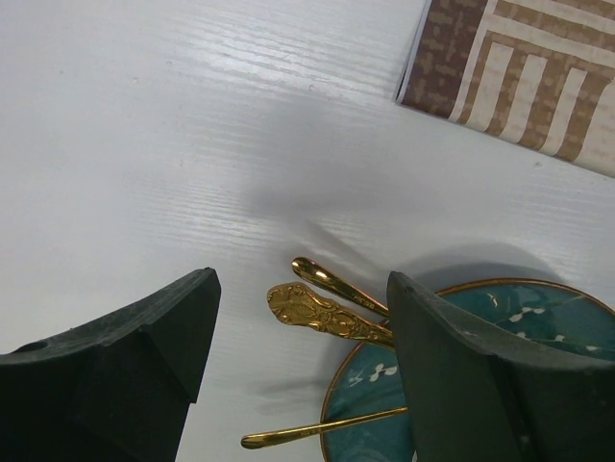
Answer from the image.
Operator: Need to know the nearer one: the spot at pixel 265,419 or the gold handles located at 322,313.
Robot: The gold handles located at 322,313.
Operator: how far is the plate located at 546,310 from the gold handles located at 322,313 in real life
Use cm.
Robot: 13.9 cm.
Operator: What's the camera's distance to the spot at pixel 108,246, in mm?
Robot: 236 mm.
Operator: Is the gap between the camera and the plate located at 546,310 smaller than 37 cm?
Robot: Yes.
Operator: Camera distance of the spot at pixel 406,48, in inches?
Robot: 7.9 in.
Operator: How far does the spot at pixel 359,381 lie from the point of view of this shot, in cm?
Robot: 24.5 cm.
